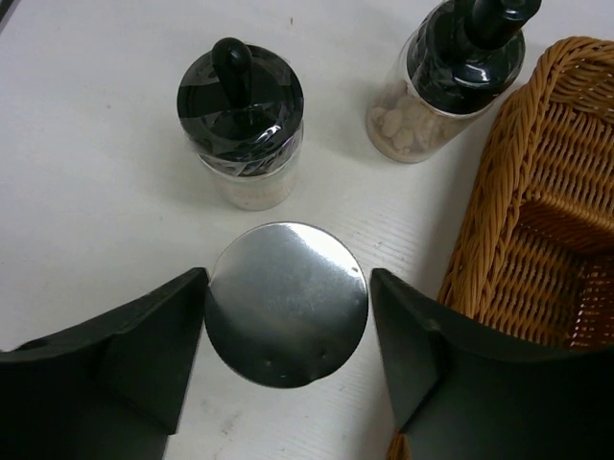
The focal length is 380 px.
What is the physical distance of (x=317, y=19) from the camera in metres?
0.309

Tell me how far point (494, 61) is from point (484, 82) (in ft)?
0.035

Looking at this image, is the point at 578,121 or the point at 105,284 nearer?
the point at 105,284

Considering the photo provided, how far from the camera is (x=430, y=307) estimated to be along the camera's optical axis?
9.9 cm

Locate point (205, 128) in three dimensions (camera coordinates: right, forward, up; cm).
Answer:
(-4.4, 17.6, 5.0)

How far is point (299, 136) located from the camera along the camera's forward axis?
0.197 m

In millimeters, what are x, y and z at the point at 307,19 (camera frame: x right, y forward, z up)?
(6, 309, 180)

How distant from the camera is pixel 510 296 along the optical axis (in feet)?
0.916

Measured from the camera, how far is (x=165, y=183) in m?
0.283

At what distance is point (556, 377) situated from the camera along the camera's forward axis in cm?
4.4

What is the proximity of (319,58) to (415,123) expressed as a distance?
11.4 cm

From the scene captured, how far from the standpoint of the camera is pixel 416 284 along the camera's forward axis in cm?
28.3

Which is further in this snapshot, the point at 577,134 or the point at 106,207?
the point at 577,134

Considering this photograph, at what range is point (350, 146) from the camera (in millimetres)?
296

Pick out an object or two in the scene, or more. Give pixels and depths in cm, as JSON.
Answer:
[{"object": "black-capped bottle", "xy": [242, 106], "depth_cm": 17.5}, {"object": "silver-lidded shaker", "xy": [286, 307], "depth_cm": 12.8}, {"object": "white table", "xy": [85, 192], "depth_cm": 27.9}, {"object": "wicker tray", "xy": [536, 230], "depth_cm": 27.4}]

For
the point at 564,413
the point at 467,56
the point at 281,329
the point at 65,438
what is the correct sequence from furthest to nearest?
the point at 467,56, the point at 281,329, the point at 65,438, the point at 564,413

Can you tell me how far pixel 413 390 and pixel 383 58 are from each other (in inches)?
11.31

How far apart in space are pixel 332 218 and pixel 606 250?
193 mm
